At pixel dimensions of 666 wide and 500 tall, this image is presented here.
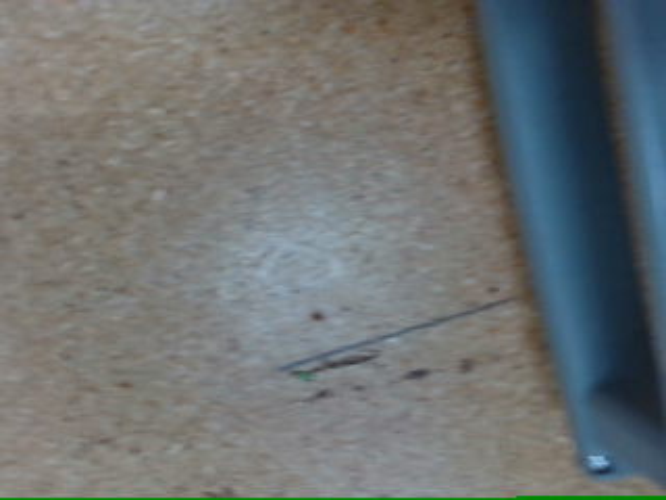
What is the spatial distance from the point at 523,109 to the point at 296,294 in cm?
6.7

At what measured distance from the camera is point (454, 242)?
155 mm

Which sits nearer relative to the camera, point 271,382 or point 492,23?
point 492,23

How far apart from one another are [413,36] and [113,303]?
9.4 cm

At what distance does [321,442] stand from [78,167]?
0.089 m

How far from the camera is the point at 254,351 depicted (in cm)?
15.7

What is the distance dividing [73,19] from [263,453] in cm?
11.2

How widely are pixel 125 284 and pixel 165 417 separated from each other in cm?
3.5

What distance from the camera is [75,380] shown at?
15.6 centimetres

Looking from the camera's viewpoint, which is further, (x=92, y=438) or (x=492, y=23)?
(x=92, y=438)

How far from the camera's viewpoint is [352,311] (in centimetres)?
15.7

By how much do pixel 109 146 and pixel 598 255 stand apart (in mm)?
112

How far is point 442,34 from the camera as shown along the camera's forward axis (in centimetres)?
14.6

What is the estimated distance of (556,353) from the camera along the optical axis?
14.6 cm

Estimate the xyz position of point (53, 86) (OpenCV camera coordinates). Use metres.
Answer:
(-0.065, -0.036, 0.144)

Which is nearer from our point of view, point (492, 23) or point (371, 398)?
point (492, 23)

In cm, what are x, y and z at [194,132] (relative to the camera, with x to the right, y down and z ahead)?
(-3.4, -2.7, 14.7)

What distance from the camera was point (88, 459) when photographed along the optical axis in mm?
160

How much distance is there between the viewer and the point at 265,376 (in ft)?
0.521

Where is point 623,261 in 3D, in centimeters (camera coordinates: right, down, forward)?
(6.1, 0.3, 13.9)

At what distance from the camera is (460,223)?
0.155 metres
